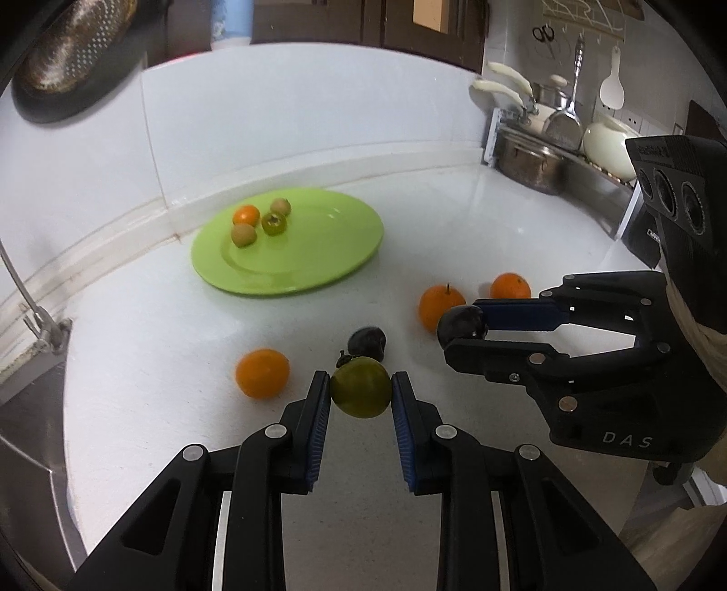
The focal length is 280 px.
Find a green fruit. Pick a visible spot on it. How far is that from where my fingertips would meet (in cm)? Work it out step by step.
Where the fingertips would meet: at (359, 381), depth: about 13.1 cm
Green fruit: at (359, 384), depth: about 11.3 cm
Forward = object depth - fingertip depth = 11.3 - 13.1 = -1.8 cm
Right of the fingertips: about 0.0 cm
Down from the fingertips: about -0.3 cm
Distance = sqrt(forward^2 + right^2 + down^2) = sqrt((-1.8)^2 + 0.0^2 + (-0.3)^2) = 1.8 cm
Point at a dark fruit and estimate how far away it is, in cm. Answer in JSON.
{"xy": [460, 321], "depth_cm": 14.0}
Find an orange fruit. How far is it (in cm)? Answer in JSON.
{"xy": [263, 370], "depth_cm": 16.5}
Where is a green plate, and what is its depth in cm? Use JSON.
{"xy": [334, 232], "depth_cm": 31.5}
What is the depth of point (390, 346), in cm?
21.4
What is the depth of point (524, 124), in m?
0.48
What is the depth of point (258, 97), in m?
0.28
